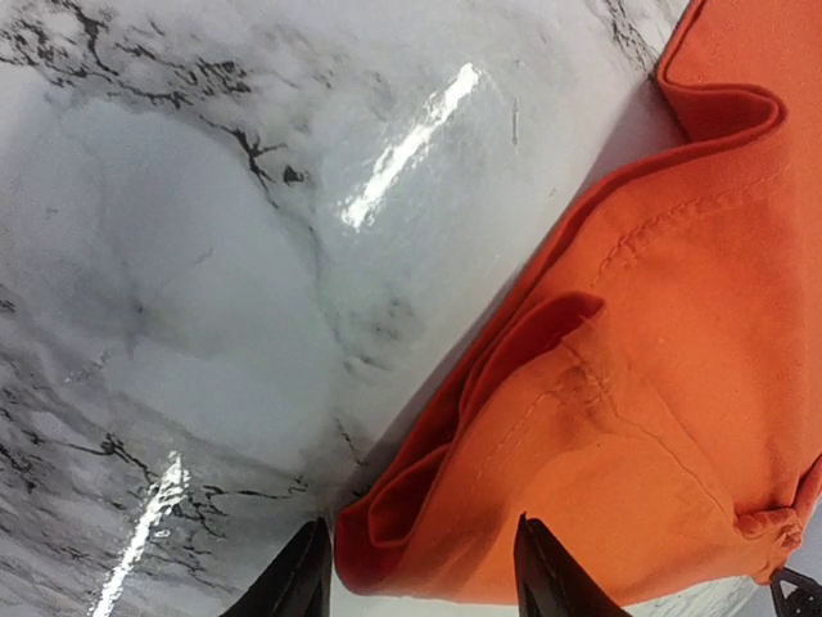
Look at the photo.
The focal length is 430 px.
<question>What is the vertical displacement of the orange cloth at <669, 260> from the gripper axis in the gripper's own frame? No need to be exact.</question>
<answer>Up 60 mm.</answer>
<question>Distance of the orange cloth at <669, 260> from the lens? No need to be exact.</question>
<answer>97 mm.</answer>
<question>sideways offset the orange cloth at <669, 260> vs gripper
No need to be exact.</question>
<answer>Right 63 mm.</answer>
